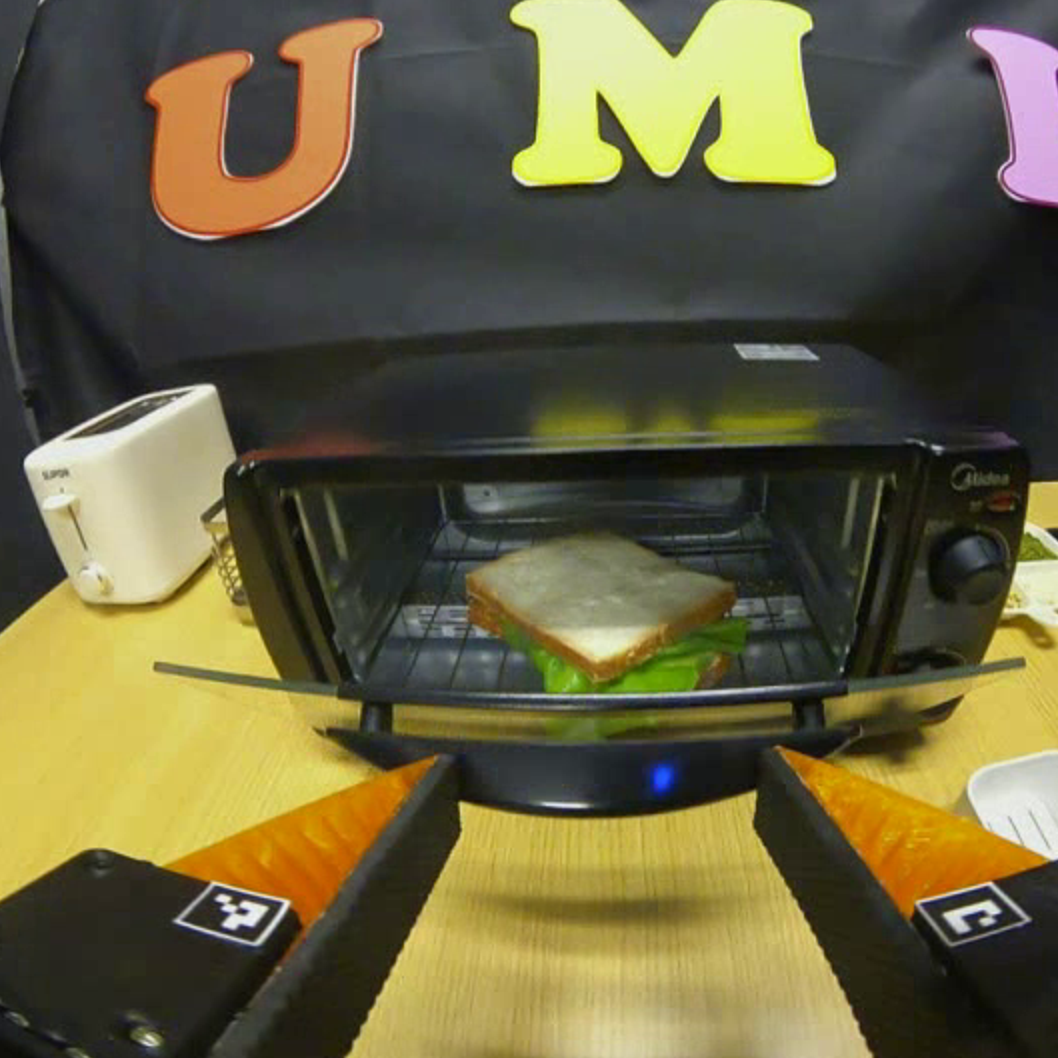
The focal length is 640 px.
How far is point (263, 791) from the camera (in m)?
0.273
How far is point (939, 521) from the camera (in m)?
0.224
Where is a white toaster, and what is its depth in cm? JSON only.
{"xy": [123, 473], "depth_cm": 38.0}
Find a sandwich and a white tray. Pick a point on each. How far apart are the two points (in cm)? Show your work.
Sandwich: pixel (621, 623), depth ~ 30.3 cm
White tray: pixel (1039, 803), depth ~ 22.3 cm
Gap in the image plane ~ 22.4 cm
Depth gap = 30.3 - 22.3 = 8.0 cm
Straight-line distance = sqrt(gap in the image plane**2 + depth gap**2) = sqrt(22.4**2 + 8.0**2) = 23.8 cm
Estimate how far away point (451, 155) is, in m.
0.538
